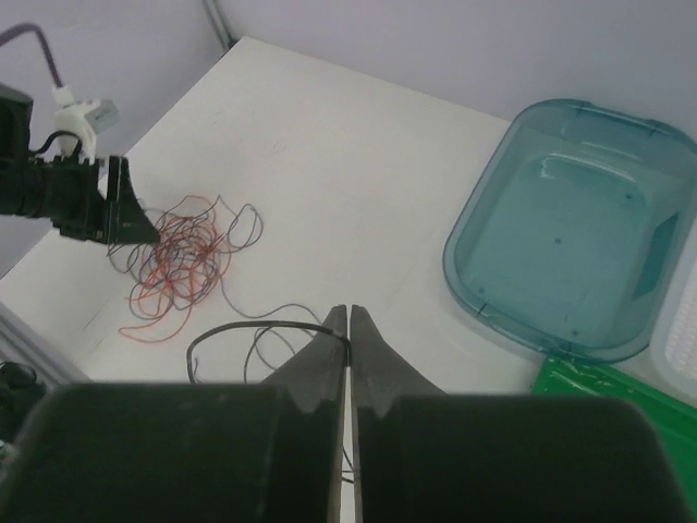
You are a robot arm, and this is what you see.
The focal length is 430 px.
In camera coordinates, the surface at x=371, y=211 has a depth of 671 mm.
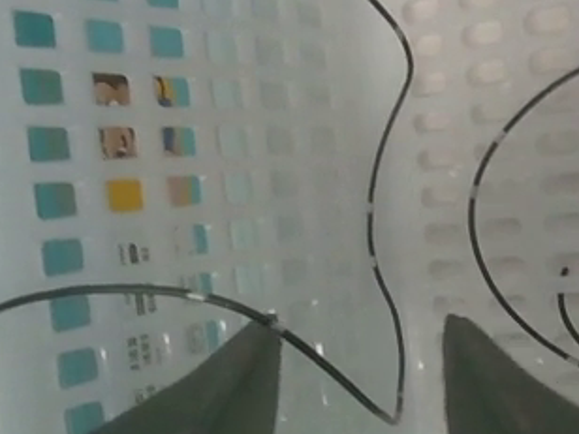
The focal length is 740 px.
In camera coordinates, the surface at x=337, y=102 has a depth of 185 mm.
